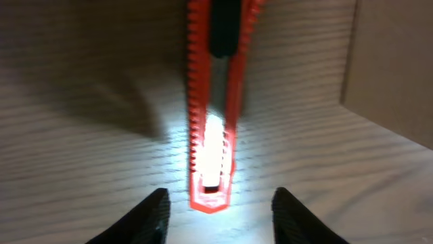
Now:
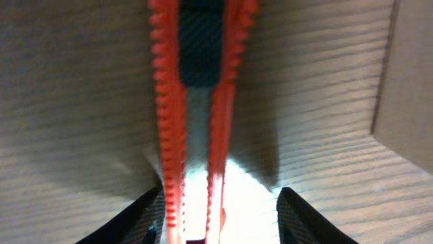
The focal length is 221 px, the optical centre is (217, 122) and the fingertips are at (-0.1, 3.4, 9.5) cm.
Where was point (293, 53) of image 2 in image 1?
[284, 36]
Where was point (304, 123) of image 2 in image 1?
[291, 92]
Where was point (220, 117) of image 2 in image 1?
[232, 80]
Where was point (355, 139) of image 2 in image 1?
[329, 107]
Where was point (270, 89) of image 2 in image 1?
[267, 62]
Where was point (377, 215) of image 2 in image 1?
[345, 173]
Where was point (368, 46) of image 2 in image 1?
[338, 34]
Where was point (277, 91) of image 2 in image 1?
[271, 65]
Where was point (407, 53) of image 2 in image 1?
[364, 40]
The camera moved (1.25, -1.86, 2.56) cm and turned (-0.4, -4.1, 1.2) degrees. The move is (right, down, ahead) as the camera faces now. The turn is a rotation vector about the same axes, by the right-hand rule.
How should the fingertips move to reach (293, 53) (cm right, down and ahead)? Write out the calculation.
In image 1: (284, 36)
Lens distortion: small
Without the rotation = (284, 36) rotated by (0.4, 4.1, -1.2) degrees = (300, 30)
Disparity in y = 30 − 53 = -23 px
Pixels from centre = 30 − 122 = -92 px
Depth = (focal length × move down − pixels from centre × move ahead) / disparity = (221 × (-1.86) − (-92) × 2.56) / (-23) = (-411.06 − (-235.52)) / (-23) = -175.54 / (-23) = 7.6 cm
Right of the camera = (x − centre x) × depth / focal length = (293 − 217) × 7.6 / 221 = 2.6 cm
Down from the camera = (y − centre y) × depth / focal length = (53 − 122) × 7.6 / 221 = -2.4 cm
From the fingertips = (right, down, depth) − fingertips = (2.6, -2.4, 7.6) − (-0.1, 3.4, 9.5) = (2.7, -5.8, -1.9) cm
Between the fingers? no
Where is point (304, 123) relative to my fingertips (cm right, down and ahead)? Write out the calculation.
In image 1: (291, 92)
Lens distortion: small
Without the rotation = (291, 92) rotated by (0.4, 4.1, -1.2) degrees = (308, 88)
Disparity in y = 88 − 123 = -35 px
Pixels from centre = 88 − 122 = -34 px
Depth = (focal length × move down − pixels from centre × move ahead) / disparity = (221 × (-1.86) − (-34) × 2.56) / (-35) = (-411.06 − (-87.04)) / (-35) = -324.02 / (-35) = 9.3 cm
Right of the camera = (x − centre x) × depth / focal length = (304 − 217) × 9.3 / 221 = 3.7 cm
Down from the camera = (y − centre y) × depth / focal length = (123 − 122) × 9.3 / 221 = 0.0 cm
From the fingertips = (right, down, depth) − fingertips = (3.7, 0.0, 9.3) − (-0.1, 3.4, 9.5) = (3.8, -3.4, -0.2) cm
Between the fingers? no
